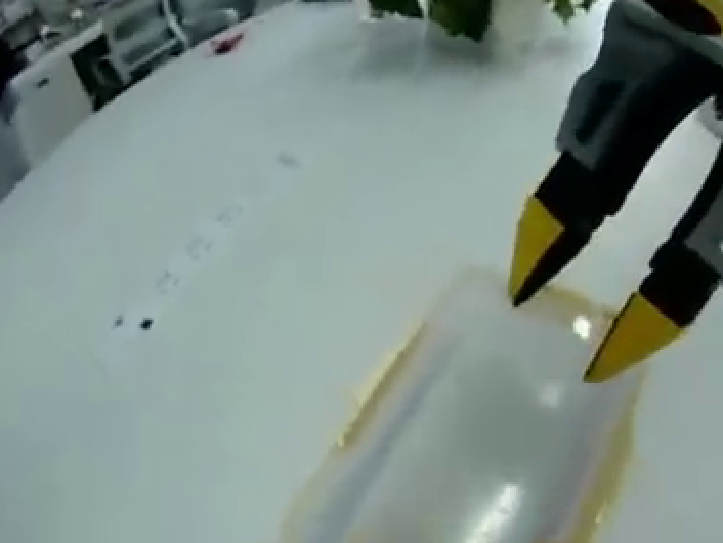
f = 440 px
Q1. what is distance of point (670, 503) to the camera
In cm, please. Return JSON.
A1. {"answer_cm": 17.7}

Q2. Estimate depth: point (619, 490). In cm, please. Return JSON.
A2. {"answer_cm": 19.0}

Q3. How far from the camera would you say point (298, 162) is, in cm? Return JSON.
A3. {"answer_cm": 42.9}

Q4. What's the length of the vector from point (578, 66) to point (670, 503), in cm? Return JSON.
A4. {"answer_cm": 58.1}

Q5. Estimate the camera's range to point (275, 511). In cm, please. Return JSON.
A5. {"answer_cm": 21.5}

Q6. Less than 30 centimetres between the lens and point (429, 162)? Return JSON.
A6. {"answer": false}

